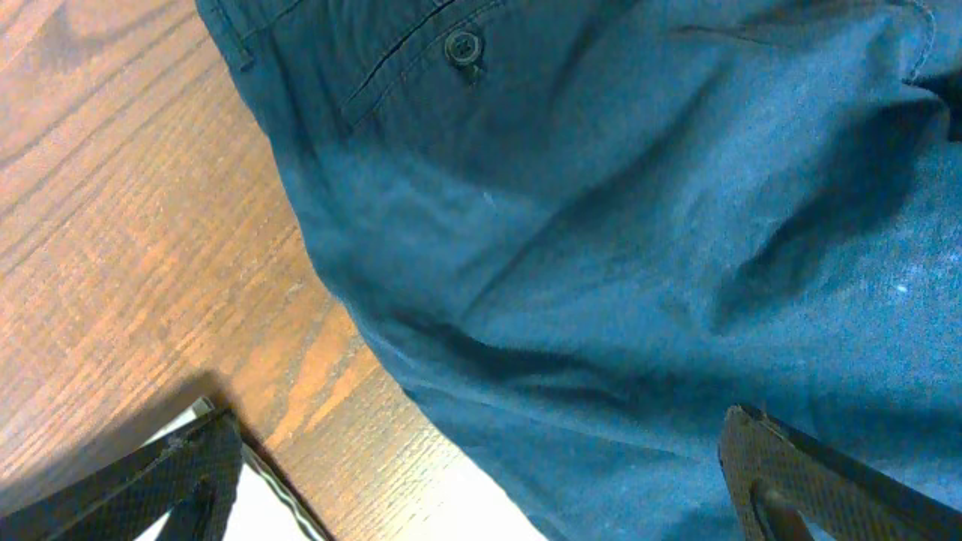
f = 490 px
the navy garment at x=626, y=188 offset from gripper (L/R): Right: 6 centimeters.
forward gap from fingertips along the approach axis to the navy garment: 11 centimeters.
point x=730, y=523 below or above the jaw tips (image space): Below.
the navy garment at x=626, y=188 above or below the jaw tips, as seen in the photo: Above.
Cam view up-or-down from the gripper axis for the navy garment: Up.
